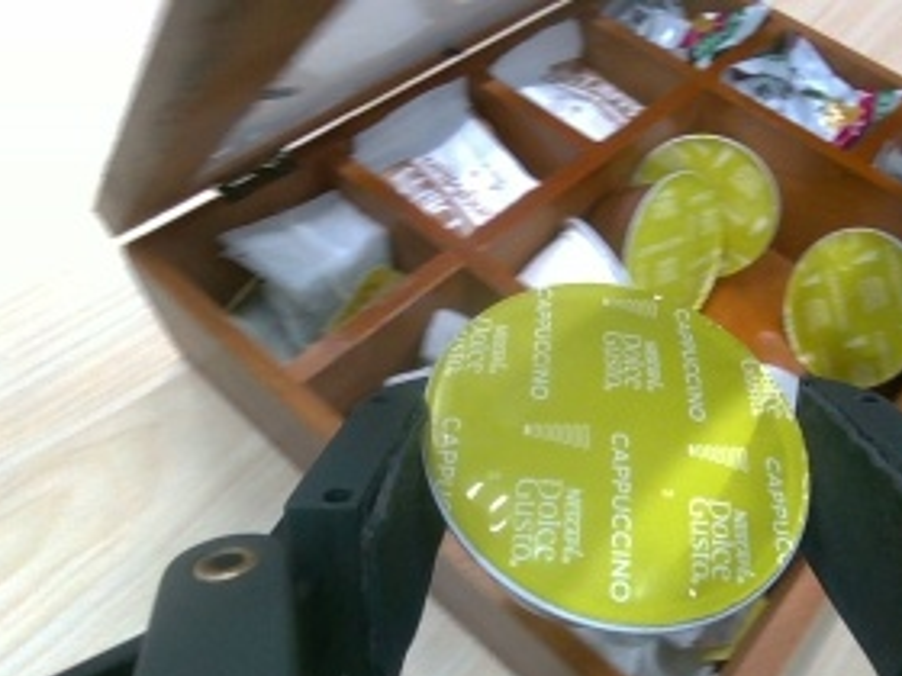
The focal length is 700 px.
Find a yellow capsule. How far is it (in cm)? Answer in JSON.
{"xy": [616, 442], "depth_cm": 8.3}
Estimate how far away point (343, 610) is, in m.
0.066
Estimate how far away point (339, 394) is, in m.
0.182
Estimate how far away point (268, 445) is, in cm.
21.9
